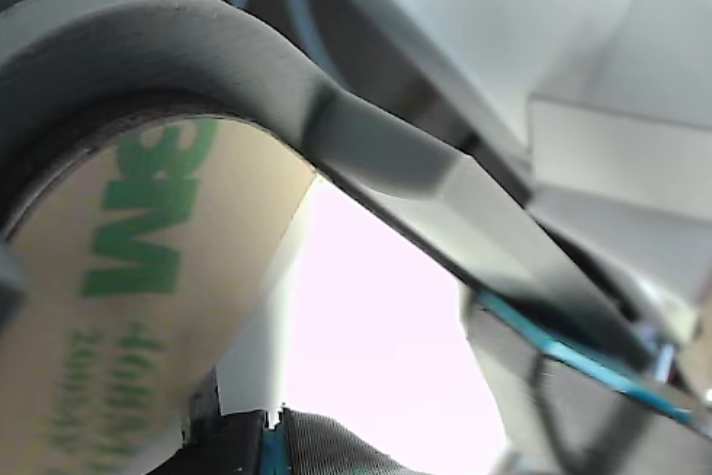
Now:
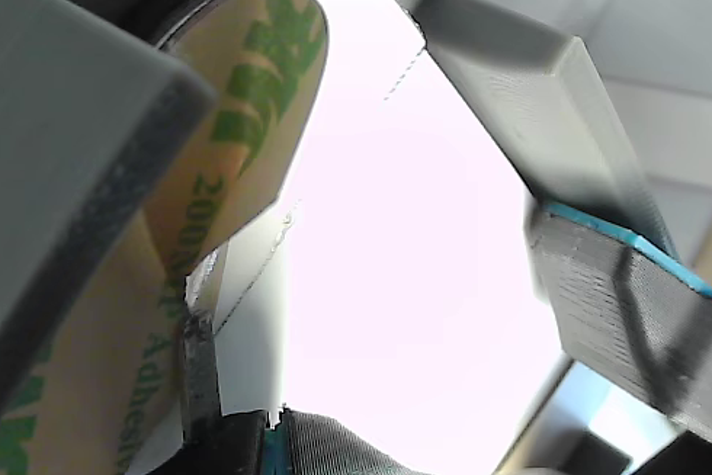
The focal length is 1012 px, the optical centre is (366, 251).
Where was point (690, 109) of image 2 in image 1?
[698, 144]
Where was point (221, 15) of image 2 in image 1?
[67, 178]
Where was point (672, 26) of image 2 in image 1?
[683, 54]
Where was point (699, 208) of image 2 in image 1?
[708, 244]
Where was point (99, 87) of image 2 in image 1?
out of view
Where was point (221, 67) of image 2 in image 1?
[76, 225]
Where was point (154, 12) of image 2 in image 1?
[10, 173]
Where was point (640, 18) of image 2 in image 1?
[651, 45]
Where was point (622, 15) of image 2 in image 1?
[634, 42]
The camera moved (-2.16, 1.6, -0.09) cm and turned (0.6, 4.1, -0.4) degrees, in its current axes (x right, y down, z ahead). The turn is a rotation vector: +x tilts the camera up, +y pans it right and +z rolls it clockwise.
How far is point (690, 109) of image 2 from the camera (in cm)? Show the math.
Same point in image 1: (698, 144)
Lens distortion: too large to triangulate
Estimated depth ≈ 30.4 cm
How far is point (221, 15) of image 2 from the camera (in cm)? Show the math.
Same point in image 1: (67, 178)
Lens distortion: too large to triangulate
Estimated depth ≈ 9.2 cm
